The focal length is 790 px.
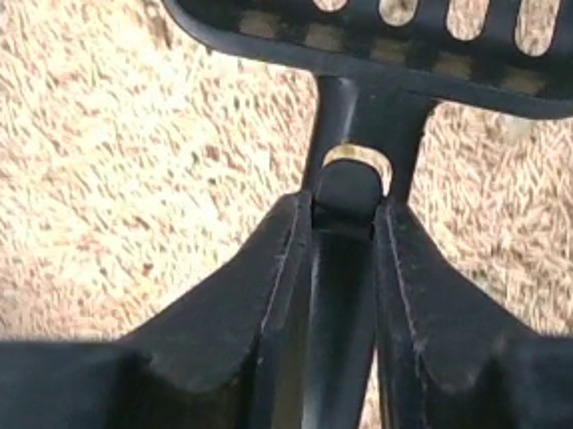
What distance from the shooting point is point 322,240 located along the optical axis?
15.3 cm

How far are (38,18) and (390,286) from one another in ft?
0.65

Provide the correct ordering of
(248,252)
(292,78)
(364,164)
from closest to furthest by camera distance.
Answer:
(248,252), (364,164), (292,78)

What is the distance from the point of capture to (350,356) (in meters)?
0.16

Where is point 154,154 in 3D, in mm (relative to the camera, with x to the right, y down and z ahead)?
(-43, -20, 263)

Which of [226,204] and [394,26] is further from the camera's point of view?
[226,204]

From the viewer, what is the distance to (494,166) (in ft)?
0.81

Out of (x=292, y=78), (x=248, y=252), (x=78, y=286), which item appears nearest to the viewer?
(x=248, y=252)

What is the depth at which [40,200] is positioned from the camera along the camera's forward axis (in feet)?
0.91

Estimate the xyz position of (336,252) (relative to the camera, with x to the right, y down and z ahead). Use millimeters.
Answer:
(10, 7, 153)

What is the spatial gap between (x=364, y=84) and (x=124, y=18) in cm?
12.1

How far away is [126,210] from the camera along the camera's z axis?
0.27 meters

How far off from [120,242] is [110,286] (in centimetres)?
1.7

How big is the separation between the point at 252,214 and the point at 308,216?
0.422ft

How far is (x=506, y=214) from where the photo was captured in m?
0.26

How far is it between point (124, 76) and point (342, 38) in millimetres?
116

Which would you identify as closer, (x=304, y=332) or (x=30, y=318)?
(x=304, y=332)

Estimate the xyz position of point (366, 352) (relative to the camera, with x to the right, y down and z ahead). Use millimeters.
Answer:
(16, 28, 162)

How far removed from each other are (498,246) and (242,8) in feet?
0.44

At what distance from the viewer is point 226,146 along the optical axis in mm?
257

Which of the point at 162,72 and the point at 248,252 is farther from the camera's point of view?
the point at 162,72

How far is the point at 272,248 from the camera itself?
0.376 ft

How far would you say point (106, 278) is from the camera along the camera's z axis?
27.9 cm
